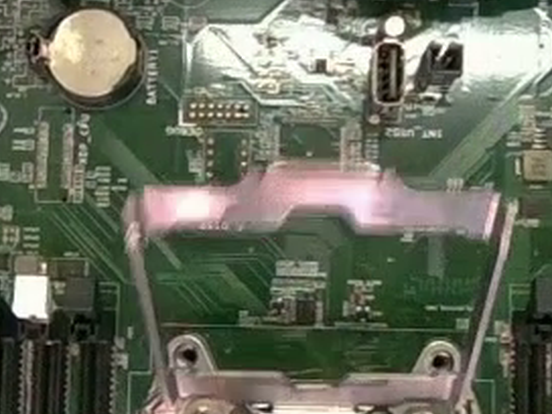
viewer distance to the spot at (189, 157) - 18.2 cm
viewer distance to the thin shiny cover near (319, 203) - 18.0 cm
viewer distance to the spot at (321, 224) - 17.9 cm
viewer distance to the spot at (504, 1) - 18.5 cm
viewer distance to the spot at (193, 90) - 18.4 cm
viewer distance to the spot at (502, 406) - 17.1 cm
